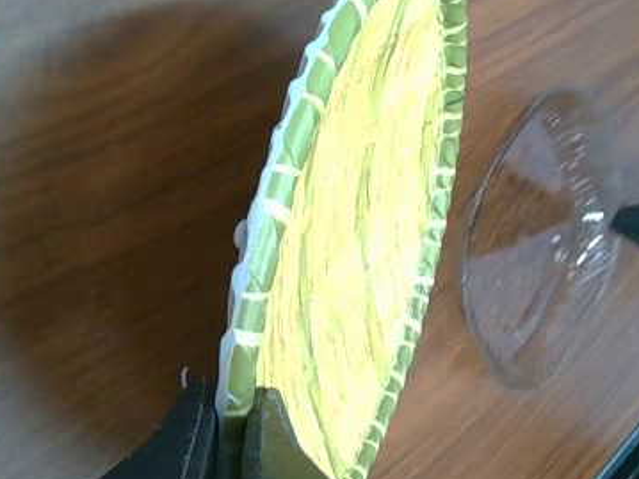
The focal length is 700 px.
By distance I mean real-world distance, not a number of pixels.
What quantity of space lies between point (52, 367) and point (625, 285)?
0.409m

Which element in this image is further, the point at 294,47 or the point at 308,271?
the point at 294,47

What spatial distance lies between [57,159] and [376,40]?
0.091 meters

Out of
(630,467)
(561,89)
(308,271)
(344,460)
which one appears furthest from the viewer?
(630,467)

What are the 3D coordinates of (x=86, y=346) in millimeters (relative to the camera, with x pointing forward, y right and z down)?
(200, -69, 32)

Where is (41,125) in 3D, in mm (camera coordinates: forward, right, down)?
(183, -75, -31)

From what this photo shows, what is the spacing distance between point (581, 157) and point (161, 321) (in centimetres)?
28.5

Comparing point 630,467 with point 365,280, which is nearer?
point 365,280

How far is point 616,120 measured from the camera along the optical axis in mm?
435

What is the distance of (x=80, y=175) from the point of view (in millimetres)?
193

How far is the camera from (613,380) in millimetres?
498

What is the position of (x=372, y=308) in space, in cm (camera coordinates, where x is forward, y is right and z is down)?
(21.7, 1.6, 2.2)

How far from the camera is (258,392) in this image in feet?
0.428

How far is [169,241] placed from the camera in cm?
21.7

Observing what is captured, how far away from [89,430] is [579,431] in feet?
1.200

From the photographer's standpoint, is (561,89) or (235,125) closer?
(235,125)

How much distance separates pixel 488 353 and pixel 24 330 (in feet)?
0.822

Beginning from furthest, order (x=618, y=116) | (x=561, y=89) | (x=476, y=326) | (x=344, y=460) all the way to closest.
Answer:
1. (x=618, y=116)
2. (x=561, y=89)
3. (x=476, y=326)
4. (x=344, y=460)

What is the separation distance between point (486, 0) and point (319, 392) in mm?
212

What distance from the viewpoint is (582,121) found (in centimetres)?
40.4

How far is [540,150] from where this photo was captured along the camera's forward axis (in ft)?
1.228

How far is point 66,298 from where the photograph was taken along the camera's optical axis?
19.4 cm

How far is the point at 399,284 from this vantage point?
231 mm
